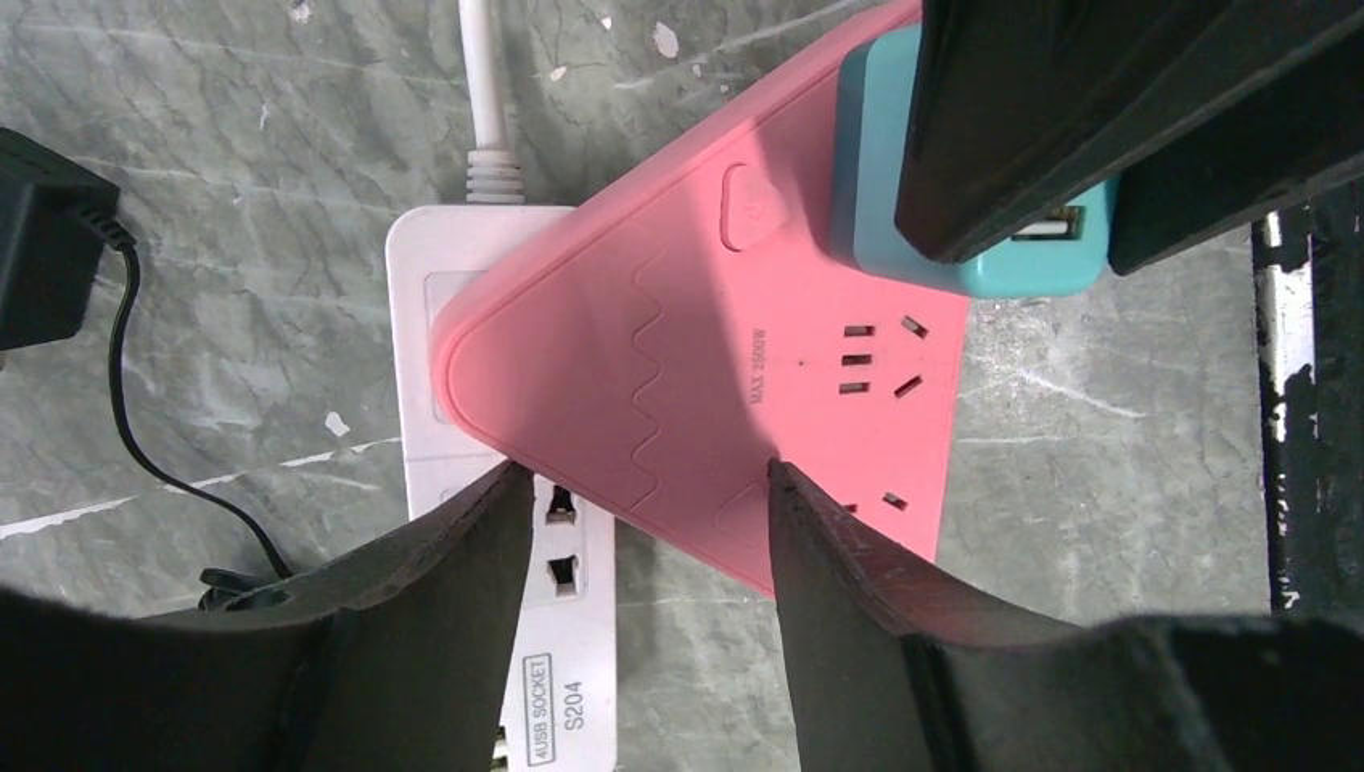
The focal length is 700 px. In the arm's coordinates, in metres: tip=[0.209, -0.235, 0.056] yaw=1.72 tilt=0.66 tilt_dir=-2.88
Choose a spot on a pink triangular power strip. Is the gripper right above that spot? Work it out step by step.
Pink triangular power strip: pixel (669, 349)
Going straight down, the gripper lands at: (651, 471)
Gap right in the picture ≈ 0.005 m
Gap up in the picture ≈ 0.028 m
Picture right, in the arm's axes = (cos(yaw), sin(yaw)) = (cos(1.72), sin(1.72)) = (-0.149, 0.989)
Picture up, in the arm's axes = (-sin(yaw), cos(yaw)) = (-0.989, -0.149)
Move = gap right * picture right + gap up * picture up = 0.005 * (-0.149, 0.989) + 0.028 * (-0.989, -0.149) = (-0.028, 0.001) m
Goal = tip + move = (0.209, -0.235) + (-0.028, 0.001) = (0.181, -0.234) m
Length of the move = sqrt((-0.028)^2 + 0.001^2) = 0.028 m
Lined up (within 0.02 m)? 0.028 >= 0.02, so no
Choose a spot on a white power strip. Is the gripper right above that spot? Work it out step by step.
White power strip: pixel (447, 240)
Going straight down, the gripper lands at: (651, 471)
Gap right in the picture ≈ -0.043 m
Gap up in the picture ≈ 0.048 m
Picture right, in the arm's axes = (cos(yaw), sin(yaw)) = (cos(1.72), sin(1.72)) = (-0.149, 0.989)
Picture up, in the arm's axes = (-sin(yaw), cos(yaw)) = (-0.989, -0.149)
Move = gap right * picture right + gap up * picture up = -0.043 * (-0.149, 0.989) + 0.048 * (-0.989, -0.149) = (-0.041, -0.050) m
Goal = tip + move = (0.209, -0.235) + (-0.041, -0.050) = (0.168, -0.285) m
Length of the move = sqrt((-0.041)^2 + (-0.050)^2) = 0.065 m
Lined up (within 0.02 m)? 0.065 >= 0.02, so no
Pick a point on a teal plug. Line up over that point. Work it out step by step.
Teal plug: pixel (1049, 261)
Going straight down, the gripper lands at: (651, 471)
Gap right in the picture ≈ 0.062 m
Gap up in the picture ≈ 0.046 m
Picture right, in the arm's axes = (cos(yaw), sin(yaw)) = (cos(1.72), sin(1.72)) = (-0.149, 0.989)
Picture up, in the arm's axes = (-sin(yaw), cos(yaw)) = (-0.989, -0.149)
Move = gap right * picture right + gap up * picture up = 0.062 * (-0.149, 0.989) + 0.046 * (-0.989, -0.149) = (-0.055, 0.054) m
Goal = tip + move = (0.209, -0.235) + (-0.055, 0.054) = (0.154, -0.181) m
Length of the move = sqrt((-0.055)^2 + 0.054^2) = 0.077 m
Lined up before moving (within 0.02 m)? 0.077 >= 0.02, so no
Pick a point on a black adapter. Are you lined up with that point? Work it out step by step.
Black adapter: pixel (49, 245)
Going straight down, the gripper lands at: (651, 471)
Gap right in the picture ≈ -0.163 m
Gap up in the picture ≈ 0.046 m
Picture right, in the arm's axes = (cos(yaw), sin(yaw)) = (cos(1.72), sin(1.72)) = (-0.149, 0.989)
Picture up, in the arm's axes = (-sin(yaw), cos(yaw)) = (-0.989, -0.149)
Move = gap right * picture right + gap up * picture up = -0.163 * (-0.149, 0.989) + 0.046 * (-0.989, -0.149) = (-0.021, -0.168) m
Goal = tip + move = (0.209, -0.235) + (-0.021, -0.168) = (0.188, -0.403) m
Length of the move = sqrt((-0.021)^2 + (-0.168)^2) = 0.169 m
Lined up (within 0.02 m)? 0.169 >= 0.02, so no
